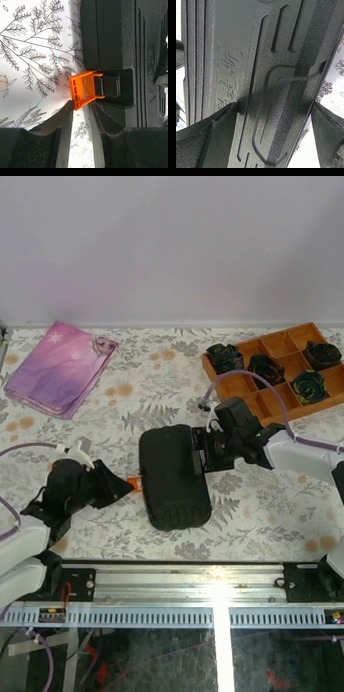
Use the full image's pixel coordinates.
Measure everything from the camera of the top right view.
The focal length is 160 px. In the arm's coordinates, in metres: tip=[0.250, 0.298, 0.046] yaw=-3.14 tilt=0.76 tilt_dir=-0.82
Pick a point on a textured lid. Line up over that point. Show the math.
Textured lid: pixel (265, 45)
Going straight down, the gripper lands at: (274, 105)
Offset right in the image ≈ 0.009 m (measured in the arm's xy plane; from this camera angle, the point appears left of the landing spot)
Offset up in the image ≈ 0.055 m
Image right, in the arm's axes = (cos(yaw), sin(yaw)) = (cos(-3.14), sin(-3.14)) = (-1.000, -0.002)
Image up, in the arm's axes = (-sin(yaw), cos(yaw)) = (0.002, -1.000)
Move = offset right * image right + offset up * image up = 0.009 * (-1.000, -0.002) + 0.055 * (0.002, -1.000) = (-0.009, -0.055) m
New position = tip + move = (0.250, 0.298) + (-0.009, -0.055) = (0.241, 0.243) m
Length of the move = sqrt((-0.009)^2 + (-0.055)^2) = 0.056 m
Already lined up (within 0.02 m)? 0.056 >= 0.02, so no
